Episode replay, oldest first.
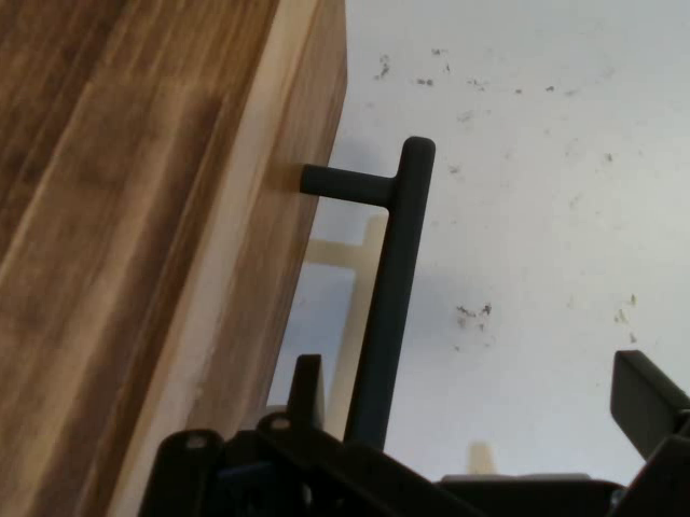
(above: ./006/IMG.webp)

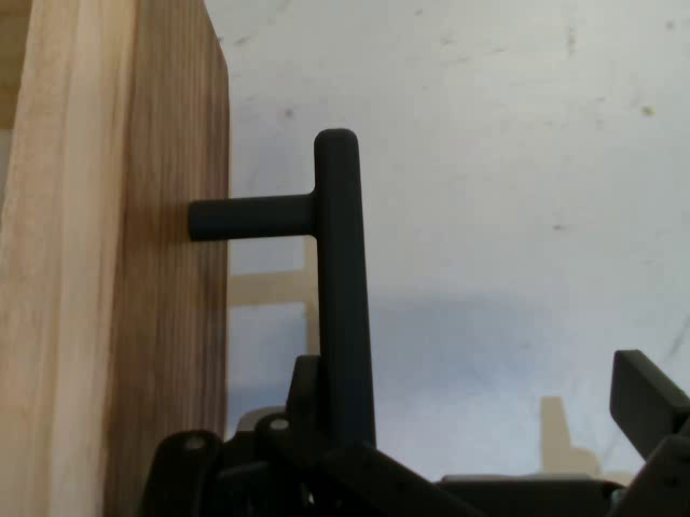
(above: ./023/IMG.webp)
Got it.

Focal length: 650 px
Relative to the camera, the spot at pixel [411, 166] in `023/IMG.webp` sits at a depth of 28.0 centimetres.
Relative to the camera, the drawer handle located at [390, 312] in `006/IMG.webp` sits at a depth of 24.5 centimetres.
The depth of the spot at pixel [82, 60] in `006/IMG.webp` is 22.7 centimetres.
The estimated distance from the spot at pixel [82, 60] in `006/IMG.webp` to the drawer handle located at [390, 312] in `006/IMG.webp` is 14.1 centimetres.
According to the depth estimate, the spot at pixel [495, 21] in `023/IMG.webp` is 30.1 centimetres from the camera.
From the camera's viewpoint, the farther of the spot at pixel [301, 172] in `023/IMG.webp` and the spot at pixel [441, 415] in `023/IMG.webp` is the spot at pixel [301, 172] in `023/IMG.webp`.
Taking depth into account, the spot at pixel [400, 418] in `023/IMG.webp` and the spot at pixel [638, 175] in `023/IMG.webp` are 13.9 centimetres apart.
